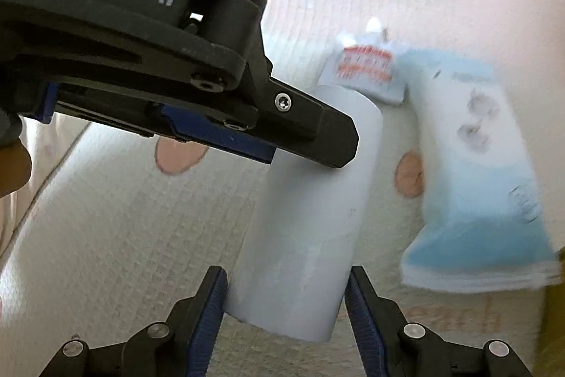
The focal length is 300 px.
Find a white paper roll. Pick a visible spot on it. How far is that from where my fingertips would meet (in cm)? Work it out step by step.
Where the fingertips would meet: at (283, 271), depth ≈ 12.9 cm
White paper roll: at (288, 281), depth ≈ 9.8 cm
Forward = object depth - fingertip depth = 9.8 - 12.9 = -3.1 cm
Right of the fingertips ≈ 0.1 cm
Down from the fingertips ≈ -0.5 cm
Total distance = √(forward² + right² + down²) = √((-3.1)² + 0.1² + (-0.5)²) = 3.1 cm
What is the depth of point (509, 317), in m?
0.138
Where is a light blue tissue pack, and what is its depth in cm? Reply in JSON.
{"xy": [484, 237], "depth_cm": 12.2}
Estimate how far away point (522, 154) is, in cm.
12.9
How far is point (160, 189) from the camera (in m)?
0.237
